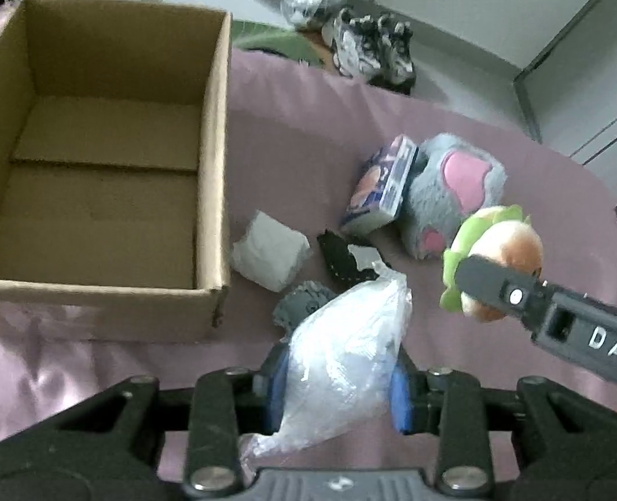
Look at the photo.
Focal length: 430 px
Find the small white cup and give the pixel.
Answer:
not in the image
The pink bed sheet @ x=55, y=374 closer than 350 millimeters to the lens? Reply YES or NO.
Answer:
YES
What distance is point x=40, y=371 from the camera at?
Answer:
~206 millimeters
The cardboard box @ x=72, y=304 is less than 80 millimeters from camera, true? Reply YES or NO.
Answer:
NO
